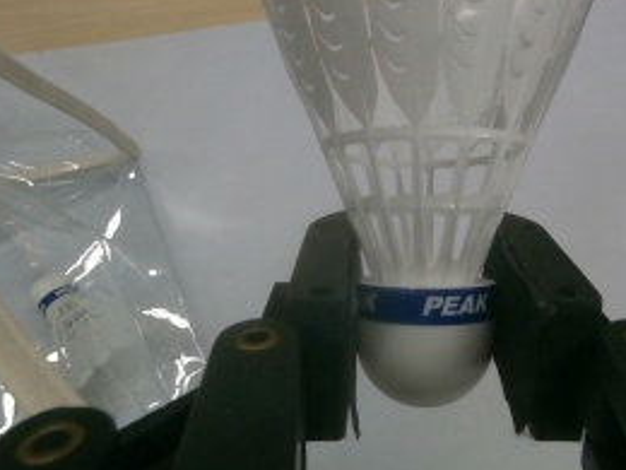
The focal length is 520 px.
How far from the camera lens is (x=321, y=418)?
0.080 meters

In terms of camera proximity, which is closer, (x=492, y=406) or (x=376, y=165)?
(x=376, y=165)

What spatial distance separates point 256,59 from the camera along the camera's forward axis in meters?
0.392

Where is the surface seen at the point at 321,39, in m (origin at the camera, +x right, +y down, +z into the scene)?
(0.001, -0.029, 0.076)

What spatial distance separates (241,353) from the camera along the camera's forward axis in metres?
0.069

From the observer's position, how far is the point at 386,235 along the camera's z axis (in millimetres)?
86

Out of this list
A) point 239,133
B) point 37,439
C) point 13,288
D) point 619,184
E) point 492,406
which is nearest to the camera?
point 37,439

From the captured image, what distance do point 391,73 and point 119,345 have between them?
277 millimetres

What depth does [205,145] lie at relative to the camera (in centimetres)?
36.4

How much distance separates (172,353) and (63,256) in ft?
0.283

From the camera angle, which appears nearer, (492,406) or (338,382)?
(338,382)

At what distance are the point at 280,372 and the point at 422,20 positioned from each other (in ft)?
0.163

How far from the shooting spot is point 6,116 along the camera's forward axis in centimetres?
34.3

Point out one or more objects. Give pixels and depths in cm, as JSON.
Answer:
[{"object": "shuttlecock", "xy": [427, 177], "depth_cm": 8.0}]

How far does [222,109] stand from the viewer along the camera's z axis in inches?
14.73

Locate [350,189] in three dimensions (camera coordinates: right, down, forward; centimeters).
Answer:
(0.6, -0.7, 8.5)

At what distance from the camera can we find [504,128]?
0.253 ft

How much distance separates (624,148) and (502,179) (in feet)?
1.441
